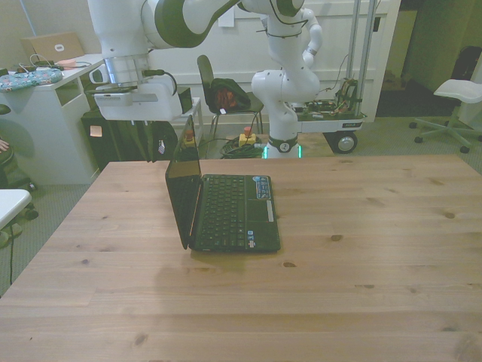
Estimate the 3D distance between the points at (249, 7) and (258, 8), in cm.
3.6
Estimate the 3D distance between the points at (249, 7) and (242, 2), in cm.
2.3
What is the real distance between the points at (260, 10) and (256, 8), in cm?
1.2
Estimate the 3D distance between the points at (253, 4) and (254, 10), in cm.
2.4
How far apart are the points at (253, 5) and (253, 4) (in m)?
0.003
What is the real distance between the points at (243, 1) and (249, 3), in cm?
2.3
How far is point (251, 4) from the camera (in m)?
0.829
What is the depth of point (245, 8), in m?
0.865
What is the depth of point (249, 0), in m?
0.822
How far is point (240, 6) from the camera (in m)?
0.867
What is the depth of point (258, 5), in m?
0.817
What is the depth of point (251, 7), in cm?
83.9
